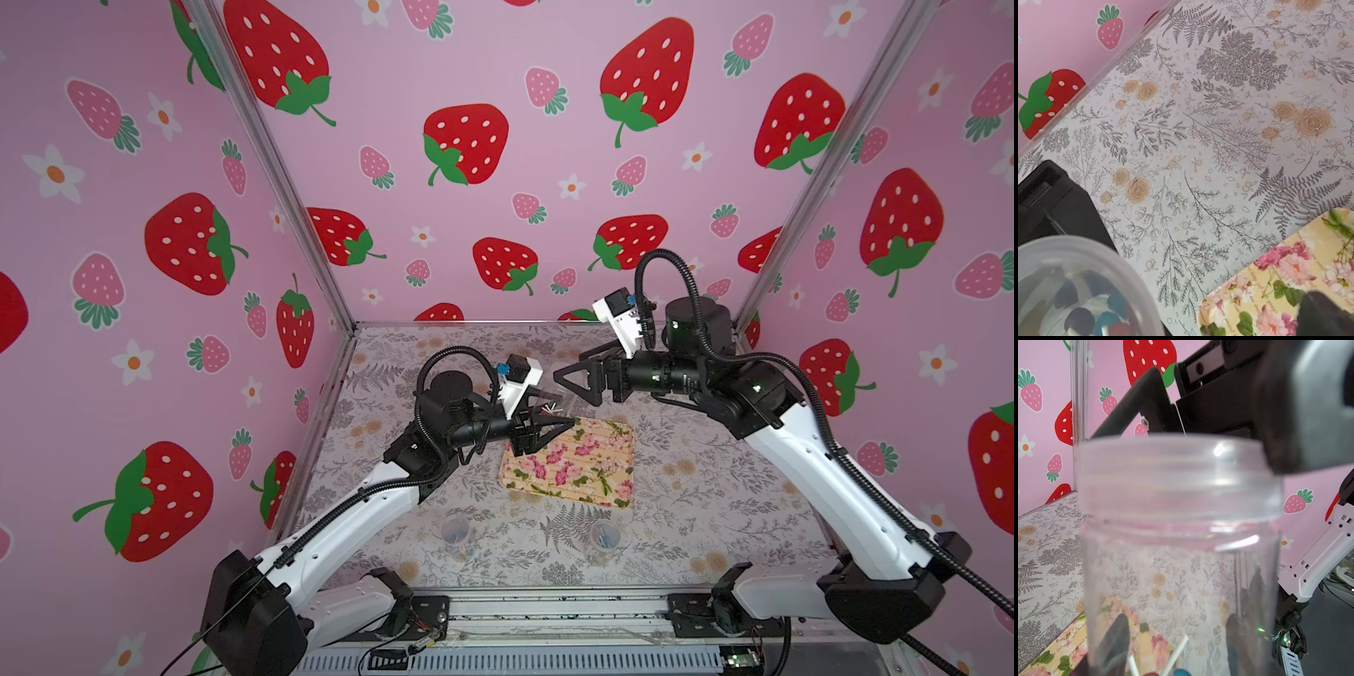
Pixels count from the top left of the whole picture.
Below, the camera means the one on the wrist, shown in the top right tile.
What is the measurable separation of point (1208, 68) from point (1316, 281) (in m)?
0.348

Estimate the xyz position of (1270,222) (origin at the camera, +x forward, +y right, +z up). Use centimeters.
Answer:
(51.4, 9.9, -5.8)

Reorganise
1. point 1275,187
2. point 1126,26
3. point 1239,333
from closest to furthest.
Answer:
point 1239,333
point 1275,187
point 1126,26

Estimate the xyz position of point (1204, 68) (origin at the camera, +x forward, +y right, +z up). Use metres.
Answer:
(0.662, 0.029, 0.166)

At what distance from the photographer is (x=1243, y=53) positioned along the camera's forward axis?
0.648m

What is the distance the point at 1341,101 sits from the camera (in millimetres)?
554

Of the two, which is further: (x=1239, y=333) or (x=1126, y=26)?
(x=1126, y=26)

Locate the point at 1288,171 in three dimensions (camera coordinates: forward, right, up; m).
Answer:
(0.535, 0.129, 0.001)

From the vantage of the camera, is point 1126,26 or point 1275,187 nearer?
point 1275,187

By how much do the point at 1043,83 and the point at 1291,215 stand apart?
522mm

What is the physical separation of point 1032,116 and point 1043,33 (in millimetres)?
175

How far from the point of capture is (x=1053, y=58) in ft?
2.357

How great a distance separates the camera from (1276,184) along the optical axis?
0.534 metres

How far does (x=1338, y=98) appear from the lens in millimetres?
558

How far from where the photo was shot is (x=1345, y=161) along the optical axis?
51.9 centimetres

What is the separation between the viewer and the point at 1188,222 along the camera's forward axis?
0.550m

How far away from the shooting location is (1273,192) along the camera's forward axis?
53.0 centimetres

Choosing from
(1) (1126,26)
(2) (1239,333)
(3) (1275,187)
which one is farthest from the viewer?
(1) (1126,26)

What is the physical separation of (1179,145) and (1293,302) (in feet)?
0.827

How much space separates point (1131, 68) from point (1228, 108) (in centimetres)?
22.8

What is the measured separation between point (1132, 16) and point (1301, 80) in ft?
1.285

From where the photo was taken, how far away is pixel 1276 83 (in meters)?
0.601
